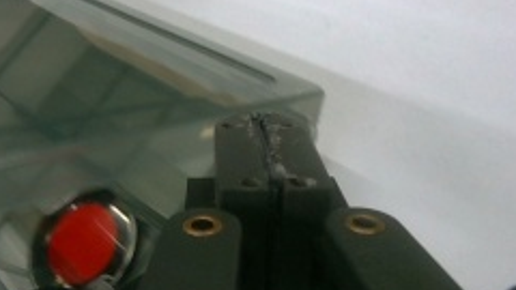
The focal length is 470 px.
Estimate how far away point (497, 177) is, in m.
0.175
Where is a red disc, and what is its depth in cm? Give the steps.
Location: (82, 233)
Endpoints: (50, 260), (117, 226)
Size in pixels = sqrt((117 - 50)**2 + (260 - 226)**2) = 75 px
Real size ~ 3.8 cm
Distance from the camera = focal length * real size / size in pixels = 470 * 3.8 / 75 = 23.8 cm
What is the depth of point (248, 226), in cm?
8.4
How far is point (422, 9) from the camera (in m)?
0.222
